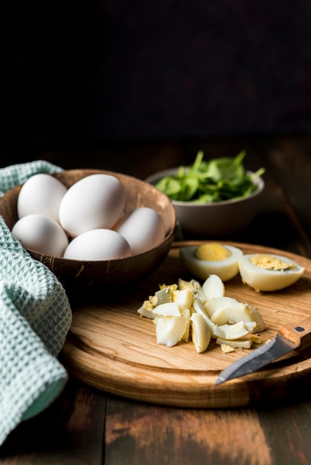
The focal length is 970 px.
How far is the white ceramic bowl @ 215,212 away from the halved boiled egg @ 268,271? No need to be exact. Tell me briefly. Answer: Around 7in, point to point.
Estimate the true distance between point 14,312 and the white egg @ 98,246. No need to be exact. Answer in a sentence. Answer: It comes to 5in.
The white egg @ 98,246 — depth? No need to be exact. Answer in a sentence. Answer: The white egg @ 98,246 sits about 32in away.
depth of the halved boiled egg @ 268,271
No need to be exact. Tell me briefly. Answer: 34in or so.
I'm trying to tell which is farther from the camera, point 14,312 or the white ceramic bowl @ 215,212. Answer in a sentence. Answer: My answer is the white ceramic bowl @ 215,212.
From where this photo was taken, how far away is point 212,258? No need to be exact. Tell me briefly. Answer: Depth: 35in.
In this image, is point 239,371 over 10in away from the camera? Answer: yep
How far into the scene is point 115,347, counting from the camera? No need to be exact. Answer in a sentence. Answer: Point 115,347 sits about 31in away.
